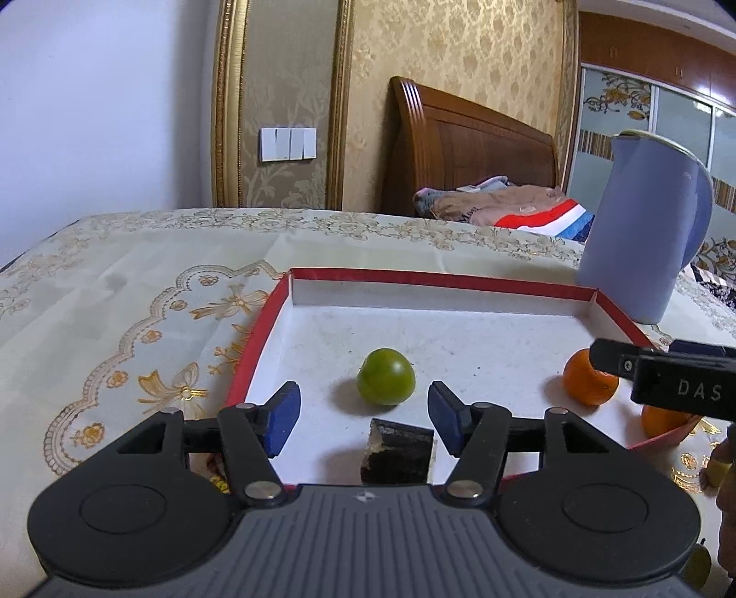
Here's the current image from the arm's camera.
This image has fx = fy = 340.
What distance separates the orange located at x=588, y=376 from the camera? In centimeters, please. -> 20.1
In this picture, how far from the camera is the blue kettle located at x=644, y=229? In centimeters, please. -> 30.7
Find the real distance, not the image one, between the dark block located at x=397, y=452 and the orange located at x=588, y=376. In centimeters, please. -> 15.6
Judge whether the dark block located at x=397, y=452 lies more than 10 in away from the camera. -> No
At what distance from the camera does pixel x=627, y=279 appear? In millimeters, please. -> 336
